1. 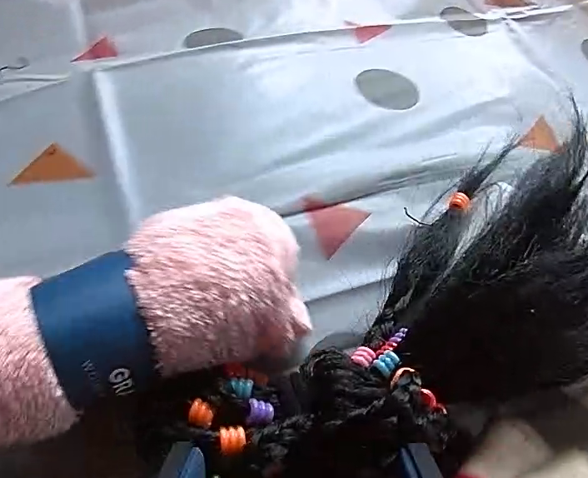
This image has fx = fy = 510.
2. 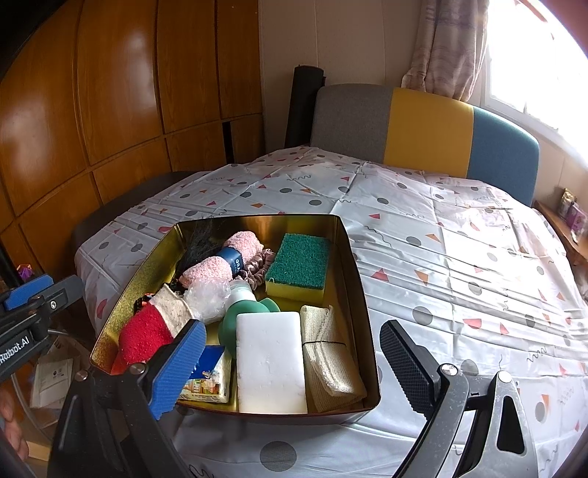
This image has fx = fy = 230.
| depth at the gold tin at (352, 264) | 25cm |
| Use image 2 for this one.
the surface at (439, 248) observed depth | 35cm |
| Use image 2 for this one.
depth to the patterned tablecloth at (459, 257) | 34cm |
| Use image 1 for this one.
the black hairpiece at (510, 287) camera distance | 13cm |
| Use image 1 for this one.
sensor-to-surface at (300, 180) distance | 20cm |
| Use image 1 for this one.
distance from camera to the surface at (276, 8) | 27cm |
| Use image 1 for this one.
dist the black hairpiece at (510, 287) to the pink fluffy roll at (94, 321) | 11cm |
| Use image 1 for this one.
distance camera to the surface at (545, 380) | 13cm |
